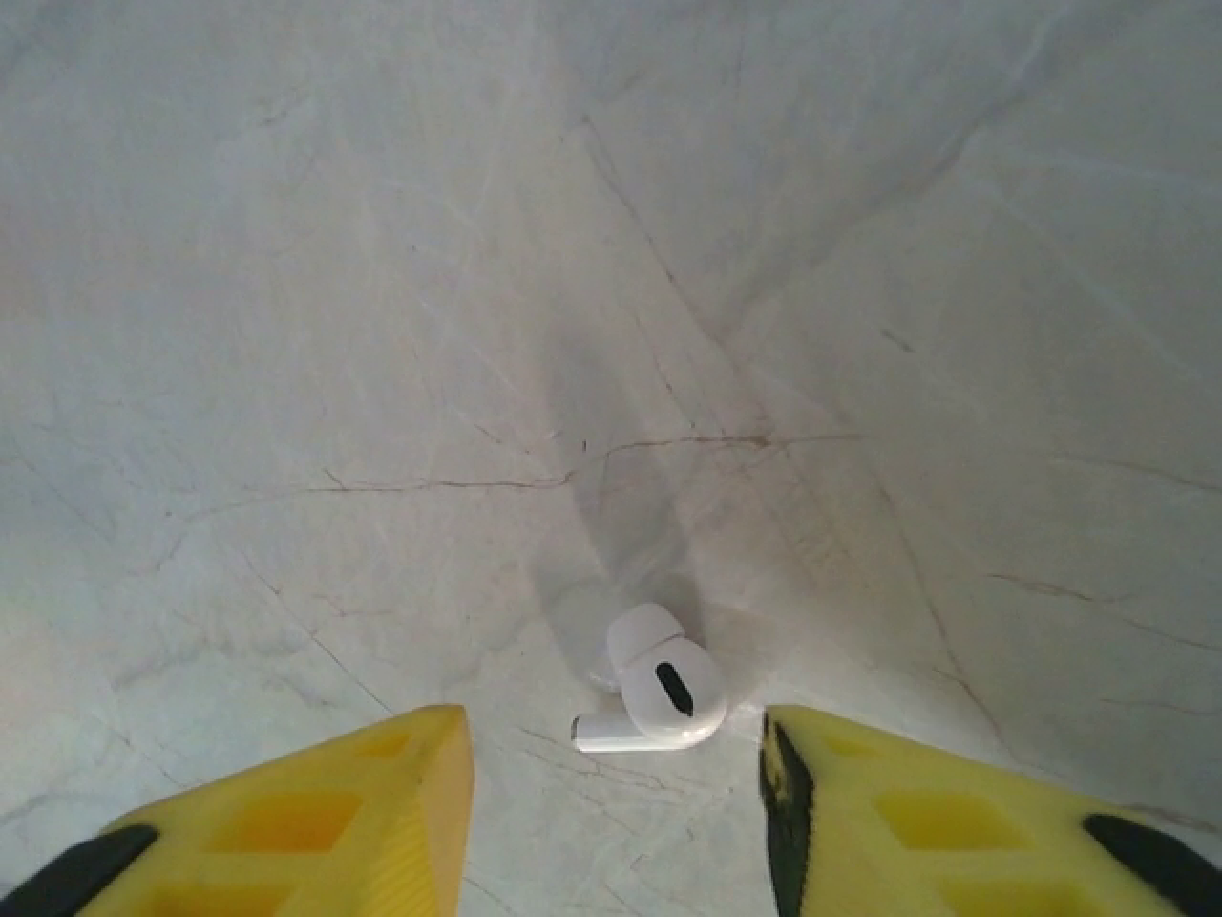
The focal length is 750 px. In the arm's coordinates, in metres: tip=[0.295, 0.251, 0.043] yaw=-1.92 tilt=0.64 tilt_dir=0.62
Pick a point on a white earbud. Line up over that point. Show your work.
White earbud: pixel (673, 688)
Where the gripper would land: (697, 677)
Gap right in the image: about -0.003 m
Gap up in the image: about -0.002 m
Image right, in the arm's axes = (cos(yaw), sin(yaw)) = (cos(-1.92), sin(-1.92)) = (-0.342, -0.940)
Image up, in the arm's axes = (-sin(yaw), cos(yaw)) = (0.940, -0.342)
Move = gap right * image right + gap up * image up = -0.003 * (-0.342, -0.940) + (-0.002) * (0.940, -0.342) = (-0.001, 0.004) m
New position = tip + move = (0.295, 0.251) + (-0.001, 0.004) = (0.294, 0.255) m
Distance to move = sqrt((-0.001)^2 + 0.004^2) = 0.004 m
Lined up before the move (within 0.02 m)? 0.004 < 0.02, so yes
